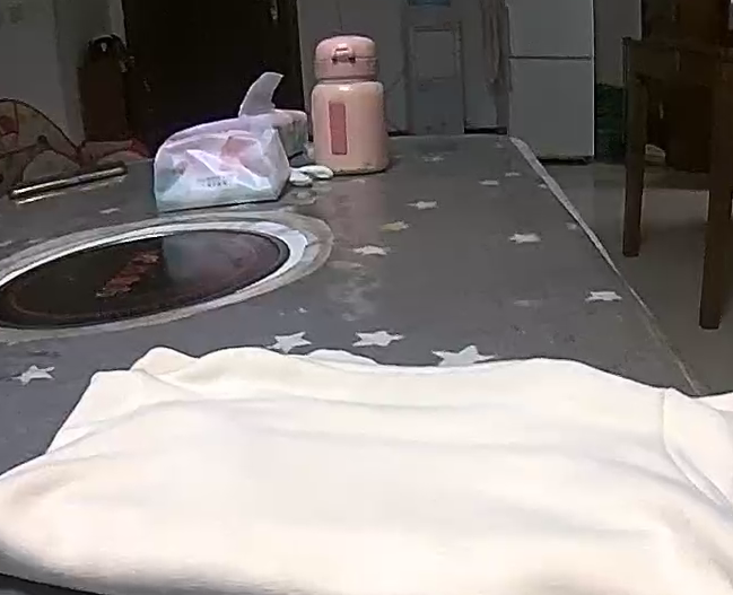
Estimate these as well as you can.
farther from camera: the surface at (699, 257) than the folded garment located at (386, 501)? Write 1 for yes and 0 for no. 1
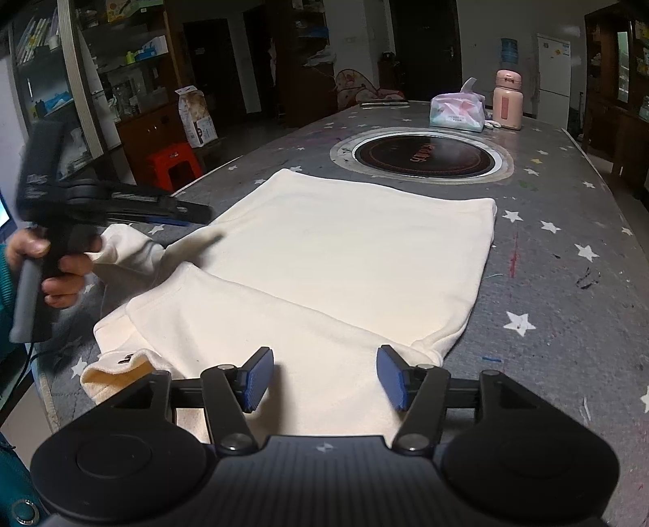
farther from camera: the grey star-patterned table located at (568, 292) than the red stool located at (175, 161)? Write 1 for yes and 0 for no. 0
